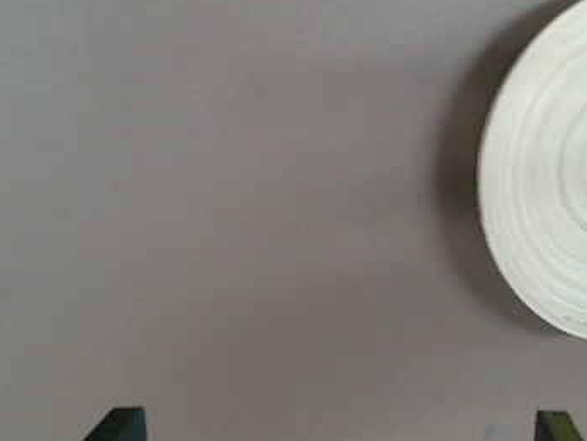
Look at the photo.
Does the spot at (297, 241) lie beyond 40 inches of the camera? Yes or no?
No
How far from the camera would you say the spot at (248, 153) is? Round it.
19 inches
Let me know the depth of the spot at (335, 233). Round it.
20 inches
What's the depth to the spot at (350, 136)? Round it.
20 inches
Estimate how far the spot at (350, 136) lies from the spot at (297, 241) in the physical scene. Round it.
4 inches
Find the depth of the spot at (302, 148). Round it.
20 inches
